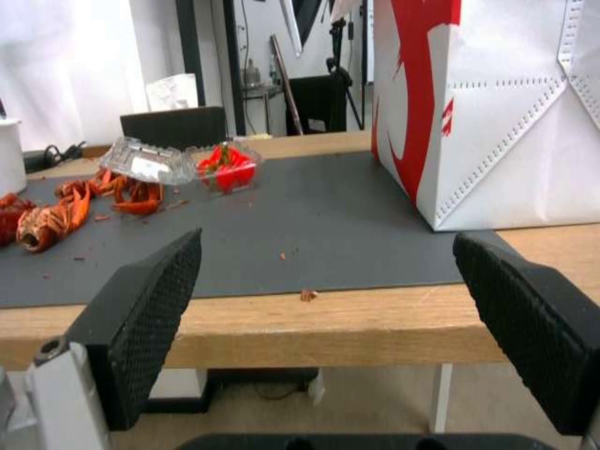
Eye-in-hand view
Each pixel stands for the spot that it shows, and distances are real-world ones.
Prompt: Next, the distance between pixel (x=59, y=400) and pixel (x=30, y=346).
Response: Estimated: 20.4 cm.

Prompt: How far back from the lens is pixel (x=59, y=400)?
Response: The depth is 6.1 cm.

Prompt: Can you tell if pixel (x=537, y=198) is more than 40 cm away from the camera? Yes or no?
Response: no

